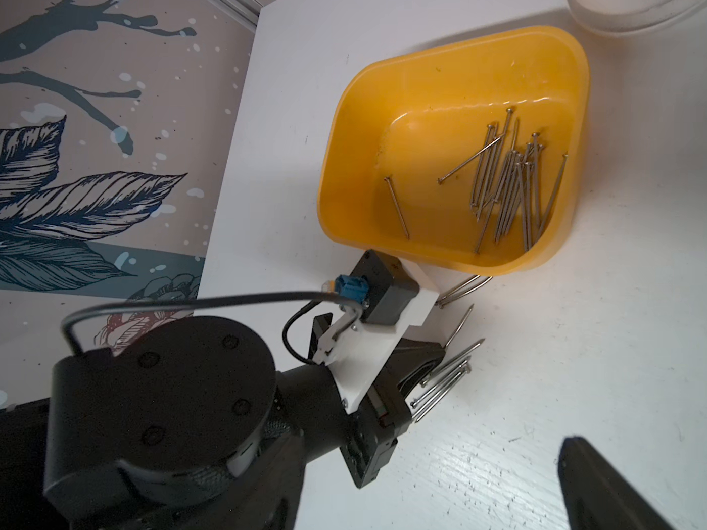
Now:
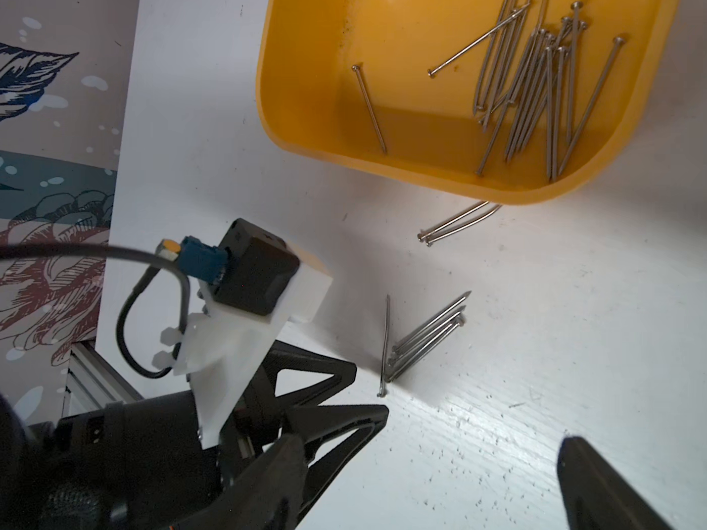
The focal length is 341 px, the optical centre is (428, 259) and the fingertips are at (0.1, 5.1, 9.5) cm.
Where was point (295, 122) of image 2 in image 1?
[343, 219]
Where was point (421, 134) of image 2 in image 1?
[433, 224]
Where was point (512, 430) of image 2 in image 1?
[512, 462]
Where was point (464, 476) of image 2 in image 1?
[475, 507]
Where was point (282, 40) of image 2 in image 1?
[336, 165]
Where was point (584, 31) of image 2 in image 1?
[542, 150]
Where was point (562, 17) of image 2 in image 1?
[527, 142]
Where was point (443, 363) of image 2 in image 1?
[455, 405]
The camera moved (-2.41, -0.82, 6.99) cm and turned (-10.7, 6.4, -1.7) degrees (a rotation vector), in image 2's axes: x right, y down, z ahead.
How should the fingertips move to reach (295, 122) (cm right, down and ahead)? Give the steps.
Same point in image 1: (343, 219)
Lens distortion: small, but non-square pixels can throw off triangulation
Depth by eye ≈ 25.2 cm
Right of the camera ≈ -9.9 cm
Down from the camera ≈ -9.5 cm
From the fingertips = (right, down, depth) - fingertips = (-9.9, -9.5, 25.2) - (0.1, 5.1, 9.5) = (-10.0, -14.6, 15.7) cm
Is that point where the fingertips would close? no
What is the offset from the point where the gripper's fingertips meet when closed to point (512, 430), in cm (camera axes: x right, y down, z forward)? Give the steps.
Same point in image 1: (512, 462)
Lens distortion: small
With the camera's turn undone = (512, 462) rotated by (10.7, -6.4, 1.7) degrees = (463, 382)
Parallax in x = 463 - 512 = -49 px
Pixels from centre = 463 - 428 = 35 px
Depth = (focal length * move right - pixels from centre * move ahead) / parallax = (341 * (-2.41) - 35 * 6.99) / (-49) = (-821.81 - 244.65) / (-49) = -1066.46 / (-49) = 21.8 cm
Right of the camera ≈ 5.3 cm
Down from the camera ≈ 10.2 cm
From the fingertips = (right, down, depth) - fingertips = (5.3, 10.2, 21.8) - (0.1, 5.1, 9.5) = (5.2, 5.1, 12.3) cm
Is that point where the fingertips would close? no
